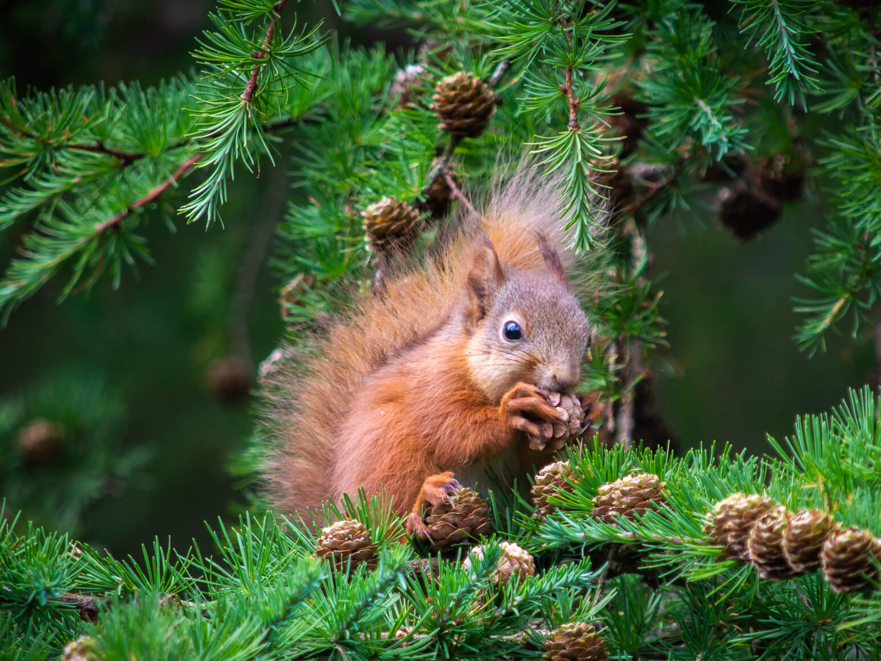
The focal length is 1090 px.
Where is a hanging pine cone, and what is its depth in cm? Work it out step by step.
Pixel: (507, 562)
Opposite edges: (464, 560), (533, 565)
Size in pixels = √((533 − 464)² + (565 − 560)²) = 69 px
True size ≈ 2.9 cm
Distance from the camera = focal length × true size ÷ size in pixels = 1090 × 2.9 ÷ 69 = 45.8 cm
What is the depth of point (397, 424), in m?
0.589
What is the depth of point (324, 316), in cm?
63.1
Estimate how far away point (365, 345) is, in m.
0.623
